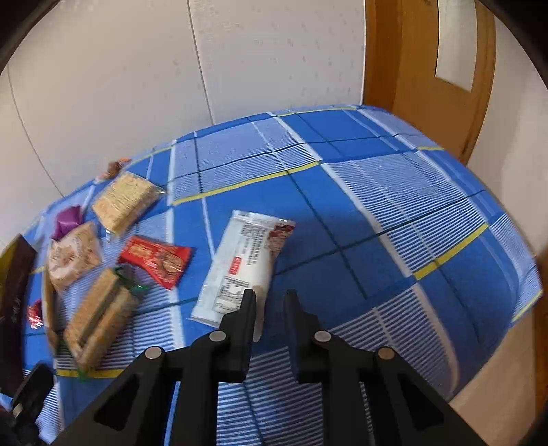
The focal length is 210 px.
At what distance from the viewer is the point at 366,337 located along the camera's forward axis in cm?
11.5

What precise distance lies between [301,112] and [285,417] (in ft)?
1.337

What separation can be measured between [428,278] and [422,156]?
0.219m

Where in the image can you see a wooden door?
(431,69)

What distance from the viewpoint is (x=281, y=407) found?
9.3 centimetres

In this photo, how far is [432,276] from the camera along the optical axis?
0.433 ft

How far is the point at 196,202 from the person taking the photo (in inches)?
8.03

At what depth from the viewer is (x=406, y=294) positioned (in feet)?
0.418

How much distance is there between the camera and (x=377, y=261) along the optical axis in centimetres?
14.7

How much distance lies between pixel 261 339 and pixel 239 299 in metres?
0.029

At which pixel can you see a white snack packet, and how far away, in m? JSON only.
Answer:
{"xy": [246, 260], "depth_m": 0.144}

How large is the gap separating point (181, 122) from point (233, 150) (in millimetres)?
173

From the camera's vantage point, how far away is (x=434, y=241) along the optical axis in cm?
15.2

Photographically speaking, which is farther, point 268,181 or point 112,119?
point 112,119

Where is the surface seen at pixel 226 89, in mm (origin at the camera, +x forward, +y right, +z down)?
(314, -80, -278)

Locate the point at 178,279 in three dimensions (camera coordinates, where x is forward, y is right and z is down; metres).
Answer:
(0.152, -0.071, 0.032)

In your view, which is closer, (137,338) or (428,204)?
(137,338)

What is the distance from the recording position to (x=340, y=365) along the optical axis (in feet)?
0.194

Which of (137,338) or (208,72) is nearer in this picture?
(137,338)
